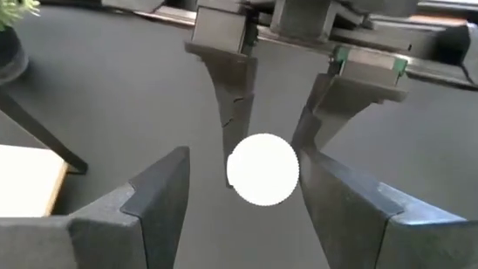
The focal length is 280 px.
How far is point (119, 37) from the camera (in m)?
0.392
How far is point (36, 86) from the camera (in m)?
0.341
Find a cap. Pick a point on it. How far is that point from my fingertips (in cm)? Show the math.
Where the fingertips would meet: at (244, 163), depth ≈ 11.0 cm
Cap: at (263, 168), depth ≈ 11.4 cm
Forward = object depth - fingertip depth = 11.4 - 11.0 = 0.4 cm
Right of the fingertips ≈ 0.8 cm
Down from the fingertips ≈ 0.3 cm
Total distance = √(forward² + right² + down²) = √(0.4² + 0.8² + 0.3²) = 0.9 cm
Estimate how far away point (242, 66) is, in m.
0.129
